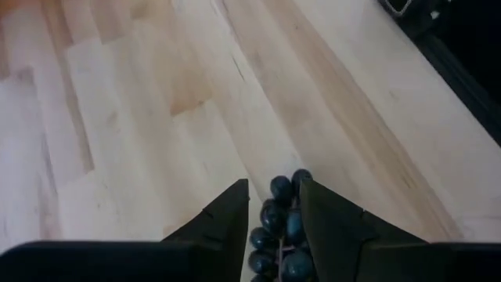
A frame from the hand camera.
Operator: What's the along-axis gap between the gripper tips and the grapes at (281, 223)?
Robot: roughly 2.0 inches
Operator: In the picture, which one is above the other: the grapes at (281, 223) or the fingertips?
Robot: the fingertips
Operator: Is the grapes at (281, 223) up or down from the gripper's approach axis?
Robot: down
